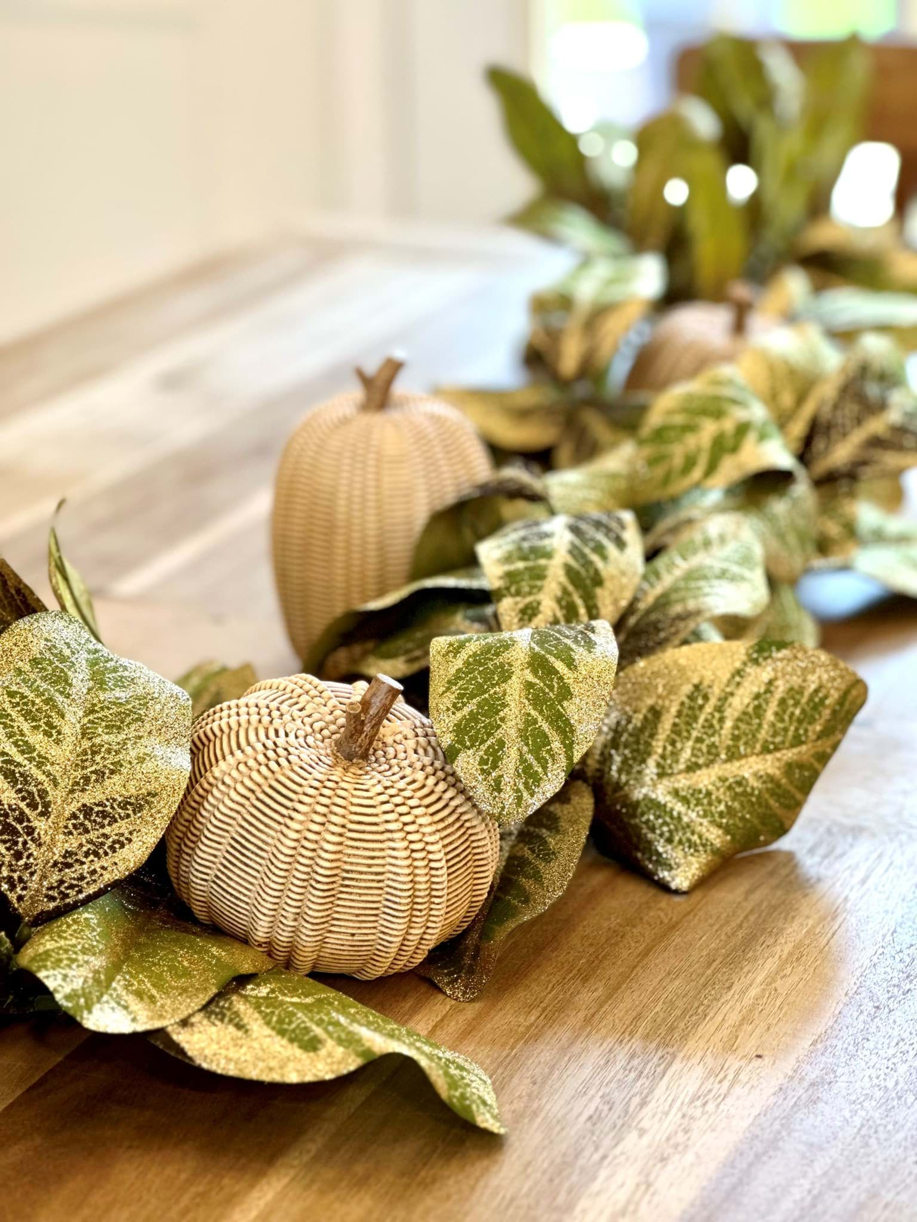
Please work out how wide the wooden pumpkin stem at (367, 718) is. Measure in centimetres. 1.2 cm
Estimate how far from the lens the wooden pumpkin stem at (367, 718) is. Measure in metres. 0.729 m
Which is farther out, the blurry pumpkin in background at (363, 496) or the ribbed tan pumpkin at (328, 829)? the blurry pumpkin in background
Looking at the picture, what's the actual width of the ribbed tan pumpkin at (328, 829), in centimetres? 10.5 cm
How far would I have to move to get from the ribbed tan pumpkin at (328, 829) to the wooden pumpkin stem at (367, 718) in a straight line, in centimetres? 3.8 cm
